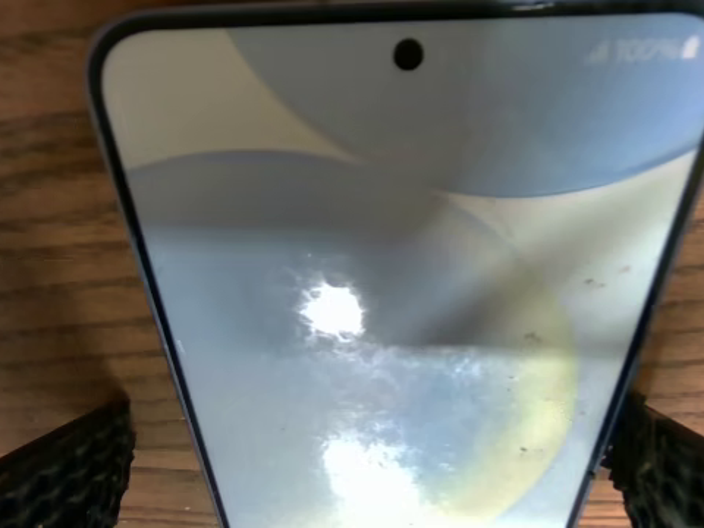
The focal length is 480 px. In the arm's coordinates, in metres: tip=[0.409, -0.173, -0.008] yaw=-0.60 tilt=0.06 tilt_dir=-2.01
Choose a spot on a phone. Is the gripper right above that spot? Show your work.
Phone: pixel (408, 169)
Spot straight below the gripper: (351, 433)
Offset right in the picture ≈ 0.007 m
Offset up in the picture ≈ 0.058 m
Picture right, in the arm's axes = (cos(yaw), sin(yaw)) = (cos(-0.60), sin(-0.60)) = (0.825, -0.565)
Picture up, in the arm's axes = (-sin(yaw), cos(yaw)) = (0.565, 0.825)
Move = offset right × picture right + offset up × picture up = 0.007 × (0.825, -0.565) + 0.058 × (0.565, 0.825) = (0.039, 0.044) m
New position = tip + move = (0.409, -0.173) + (0.039, 0.044) = (0.448, -0.129) m
Length of the move = √(0.039² + 0.044²) = 0.059 m
Lined up (within 0.02 m)? 0.059 ≥ 0.02, so no
